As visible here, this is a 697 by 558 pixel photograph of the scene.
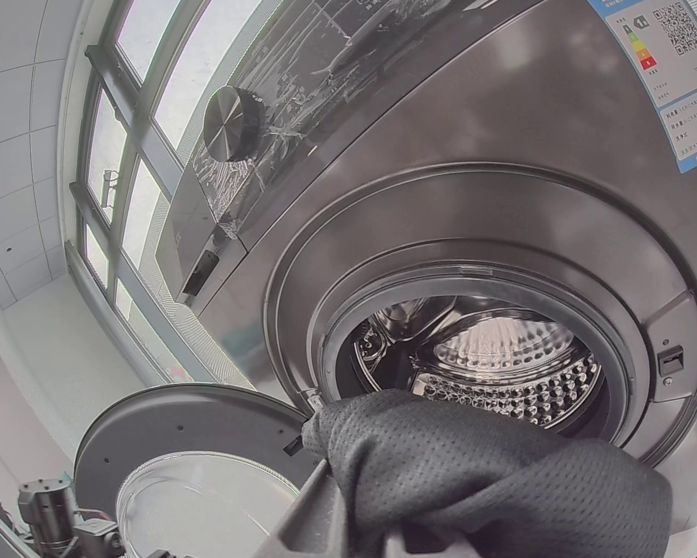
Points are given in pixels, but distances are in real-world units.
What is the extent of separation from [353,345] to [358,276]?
0.154 m

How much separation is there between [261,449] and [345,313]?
0.223m

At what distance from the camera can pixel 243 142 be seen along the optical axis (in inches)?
7.39

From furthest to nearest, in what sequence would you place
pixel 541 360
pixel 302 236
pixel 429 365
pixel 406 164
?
1. pixel 429 365
2. pixel 541 360
3. pixel 302 236
4. pixel 406 164

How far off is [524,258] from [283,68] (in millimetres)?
203

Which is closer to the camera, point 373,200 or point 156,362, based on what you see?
point 373,200

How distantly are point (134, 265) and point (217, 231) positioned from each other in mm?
2766

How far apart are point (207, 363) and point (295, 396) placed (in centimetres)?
240.4

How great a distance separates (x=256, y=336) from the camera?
328 millimetres

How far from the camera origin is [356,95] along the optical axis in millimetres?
150

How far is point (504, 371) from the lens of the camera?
1.587 ft

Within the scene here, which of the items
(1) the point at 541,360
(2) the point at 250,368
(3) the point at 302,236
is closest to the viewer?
(3) the point at 302,236

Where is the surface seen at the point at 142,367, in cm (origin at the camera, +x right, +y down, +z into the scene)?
(-262.1, 106.6, 288.0)

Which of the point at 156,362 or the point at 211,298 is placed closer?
the point at 211,298

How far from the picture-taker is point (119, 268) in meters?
2.252

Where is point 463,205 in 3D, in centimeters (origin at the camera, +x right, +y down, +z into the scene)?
(7.2, -4.7, 16.3)

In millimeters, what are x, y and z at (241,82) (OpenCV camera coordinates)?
(-84, -155, 184)

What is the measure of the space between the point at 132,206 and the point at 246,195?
2.272m

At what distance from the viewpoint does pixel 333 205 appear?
198 millimetres

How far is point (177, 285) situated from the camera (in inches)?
13.73

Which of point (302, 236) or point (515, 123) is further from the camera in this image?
point (302, 236)

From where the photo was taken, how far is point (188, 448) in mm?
279

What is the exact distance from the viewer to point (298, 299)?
27.3 centimetres
